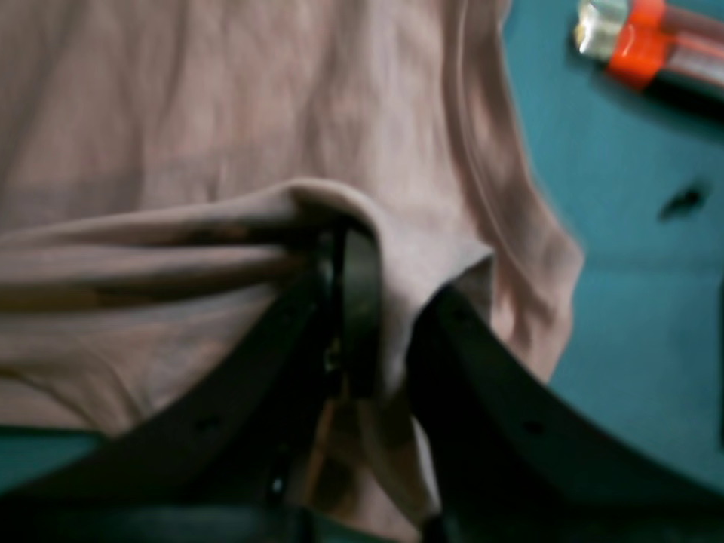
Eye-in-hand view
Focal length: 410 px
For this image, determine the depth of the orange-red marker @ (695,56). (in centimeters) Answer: Around 17.1 cm.
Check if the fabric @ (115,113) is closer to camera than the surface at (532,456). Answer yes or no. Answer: No
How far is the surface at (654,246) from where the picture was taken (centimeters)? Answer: About 17.0 cm from the camera.
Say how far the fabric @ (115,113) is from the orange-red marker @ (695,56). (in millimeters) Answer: Straight line: 262 mm.
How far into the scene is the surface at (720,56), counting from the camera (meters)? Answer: Its depth is about 0.170 m.
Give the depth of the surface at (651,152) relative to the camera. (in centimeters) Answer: Close to 17.7 cm.
